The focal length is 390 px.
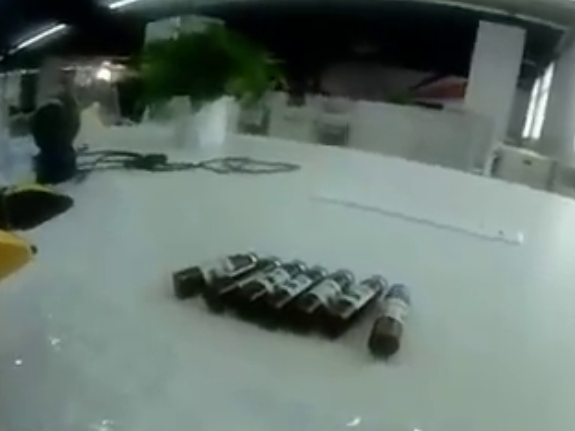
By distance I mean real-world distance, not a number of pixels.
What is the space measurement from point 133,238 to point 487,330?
32.2 cm

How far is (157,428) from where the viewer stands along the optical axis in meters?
0.148

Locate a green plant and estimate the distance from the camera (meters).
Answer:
[199,65], 0.844 meters

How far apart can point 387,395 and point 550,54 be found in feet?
18.374

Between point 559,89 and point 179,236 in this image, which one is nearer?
point 179,236

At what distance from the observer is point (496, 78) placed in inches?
166.56

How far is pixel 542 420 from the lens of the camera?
14.3cm

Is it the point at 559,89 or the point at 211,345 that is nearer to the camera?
the point at 211,345

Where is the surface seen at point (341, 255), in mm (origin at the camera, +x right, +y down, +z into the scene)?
(49, 36, 347)

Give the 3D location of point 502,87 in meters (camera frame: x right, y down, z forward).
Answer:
(2.579, -1.737, 4.223)

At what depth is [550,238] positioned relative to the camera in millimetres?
449

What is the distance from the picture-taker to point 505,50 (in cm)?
411.5

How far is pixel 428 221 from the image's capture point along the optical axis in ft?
1.526

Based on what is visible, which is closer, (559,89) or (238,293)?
(238,293)

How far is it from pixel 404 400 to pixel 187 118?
35.02 inches

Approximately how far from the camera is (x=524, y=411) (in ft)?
0.497

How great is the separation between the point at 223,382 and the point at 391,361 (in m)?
0.093

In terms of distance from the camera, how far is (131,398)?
0.541ft
